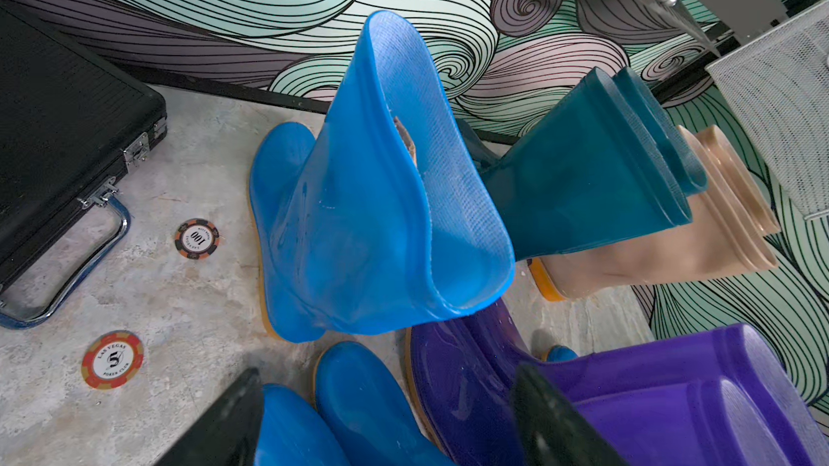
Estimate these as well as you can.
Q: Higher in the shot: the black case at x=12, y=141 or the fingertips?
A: The black case at x=12, y=141
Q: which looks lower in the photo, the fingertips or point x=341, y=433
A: Point x=341, y=433
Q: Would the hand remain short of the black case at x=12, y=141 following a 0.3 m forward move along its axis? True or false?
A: False
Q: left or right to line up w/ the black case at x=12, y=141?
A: Left
